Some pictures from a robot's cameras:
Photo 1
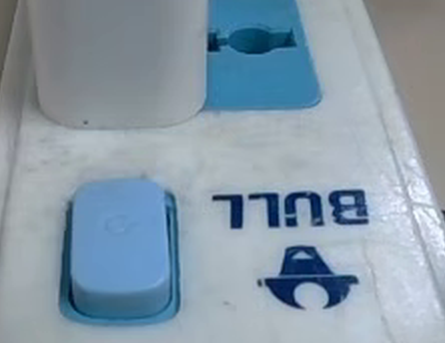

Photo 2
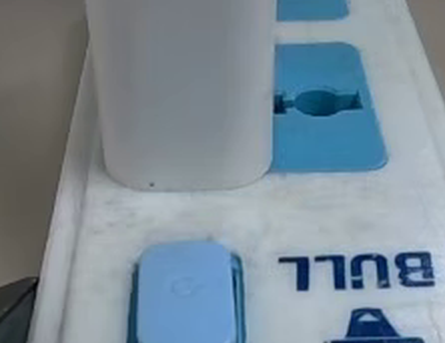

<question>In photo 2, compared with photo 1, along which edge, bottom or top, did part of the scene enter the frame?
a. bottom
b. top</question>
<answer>b. top</answer>
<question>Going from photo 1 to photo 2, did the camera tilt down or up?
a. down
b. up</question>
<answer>b. up</answer>
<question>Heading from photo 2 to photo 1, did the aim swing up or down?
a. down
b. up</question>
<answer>a. down</answer>
